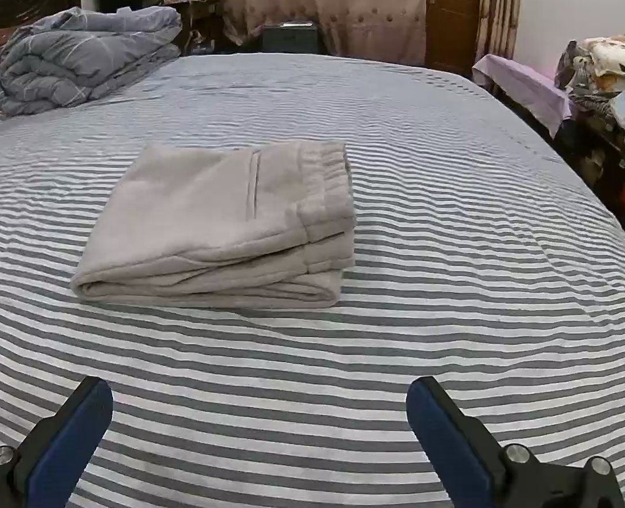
How far does the rolled grey-blue quilt at [80, 59] lie from the point of view of this shot?
=> About 29 inches
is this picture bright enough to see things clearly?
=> yes, it's evenly lit and bright enough, though the image looks a little soft.
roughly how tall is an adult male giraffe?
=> an adult male giraffe is usually around 5 to 5.5 metres tall.
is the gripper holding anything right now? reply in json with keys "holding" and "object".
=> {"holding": false, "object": null}
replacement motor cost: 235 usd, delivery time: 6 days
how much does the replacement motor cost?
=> 235 usd
How far does the spot at pixel [344, 49] lie from the point of view of this shot?
=> About 118 inches
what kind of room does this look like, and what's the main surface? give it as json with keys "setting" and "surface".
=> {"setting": "bedroom", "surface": "bed with a grey and white striped sheet"}
